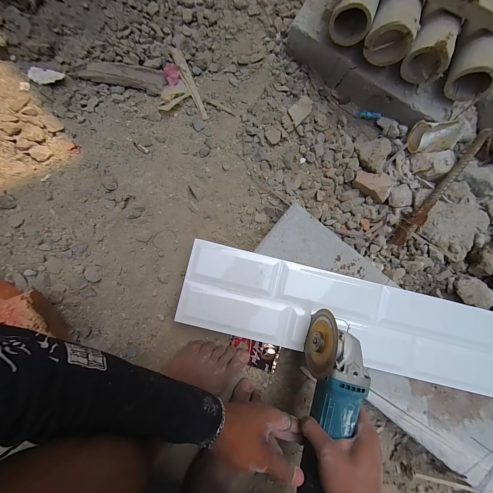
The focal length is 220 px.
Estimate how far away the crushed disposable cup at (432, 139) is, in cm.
47.2
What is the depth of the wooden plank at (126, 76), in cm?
47.1
